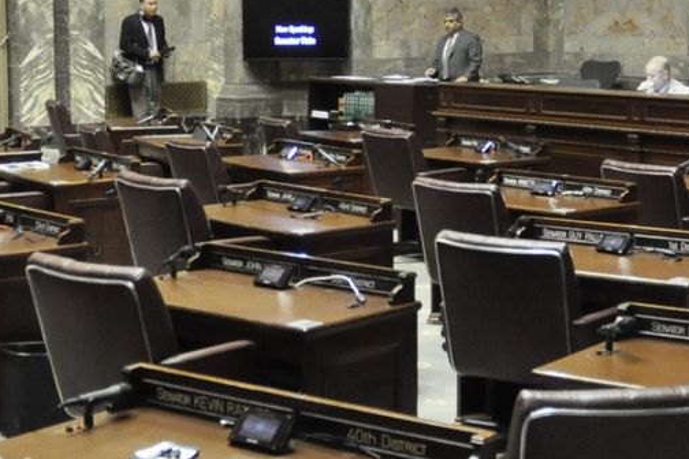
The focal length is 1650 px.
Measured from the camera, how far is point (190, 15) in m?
16.9

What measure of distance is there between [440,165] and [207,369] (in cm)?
577

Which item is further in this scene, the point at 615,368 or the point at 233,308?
the point at 233,308

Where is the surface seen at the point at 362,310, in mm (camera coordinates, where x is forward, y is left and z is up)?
(4826, -53, -238)

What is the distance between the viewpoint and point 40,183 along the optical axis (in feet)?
26.6

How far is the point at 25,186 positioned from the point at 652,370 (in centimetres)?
499

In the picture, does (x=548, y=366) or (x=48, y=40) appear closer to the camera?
(x=548, y=366)

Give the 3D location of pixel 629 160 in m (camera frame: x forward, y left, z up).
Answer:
(10.46, -1.78, 0.43)

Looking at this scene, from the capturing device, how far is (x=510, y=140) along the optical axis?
11.3 metres

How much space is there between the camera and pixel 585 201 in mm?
7473

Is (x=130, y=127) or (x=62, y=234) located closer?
(x=62, y=234)

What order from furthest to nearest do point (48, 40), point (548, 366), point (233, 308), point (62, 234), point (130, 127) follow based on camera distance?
point (48, 40) → point (130, 127) → point (62, 234) → point (233, 308) → point (548, 366)

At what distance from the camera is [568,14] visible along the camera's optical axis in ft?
57.3

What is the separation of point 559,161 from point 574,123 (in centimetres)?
30

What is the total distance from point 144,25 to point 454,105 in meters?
5.06

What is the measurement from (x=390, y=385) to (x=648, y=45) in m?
12.2

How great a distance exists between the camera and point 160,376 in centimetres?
362

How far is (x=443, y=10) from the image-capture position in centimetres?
1690

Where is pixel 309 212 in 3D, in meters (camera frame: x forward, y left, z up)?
(6.96, 0.15, 0.07)

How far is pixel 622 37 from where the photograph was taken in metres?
16.8

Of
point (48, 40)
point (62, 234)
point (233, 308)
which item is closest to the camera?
point (233, 308)

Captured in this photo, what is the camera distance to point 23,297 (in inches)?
233

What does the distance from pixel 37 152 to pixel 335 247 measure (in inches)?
140
